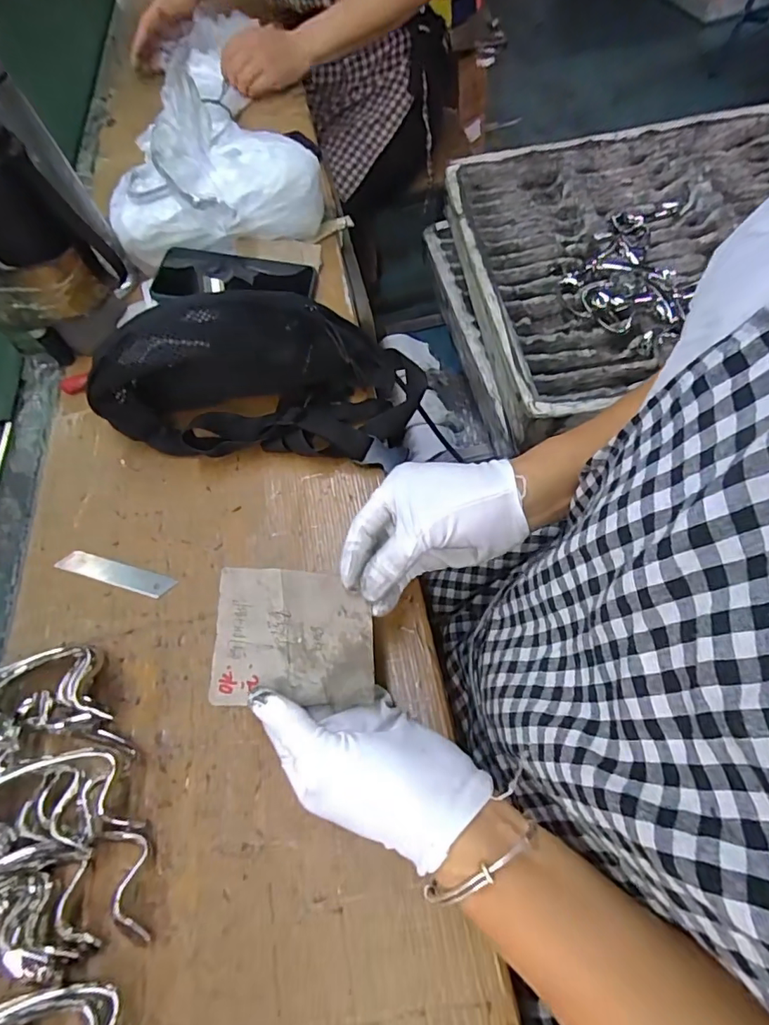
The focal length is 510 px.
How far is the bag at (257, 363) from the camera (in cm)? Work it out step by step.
Opposite edges: (91, 367), (427, 386)
Real span ≈ 29.8 cm
Span in pixels = √((427 - 91)² + (386 - 367)²) = 337 px
Distance from the camera = focal length × real span / span in pixels = 510 × 29.8 / 337 = 45.1 cm
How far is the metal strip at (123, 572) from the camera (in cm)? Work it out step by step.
Opposite edges: (62, 559), (170, 590)
Real span ≈ 9.1 cm
Span in pixels = √((170 - 62)² + (590 - 559)²) = 112 px
Distance from the camera = focal length × real span / span in pixels = 510 × 9.1 / 112 = 41.4 cm
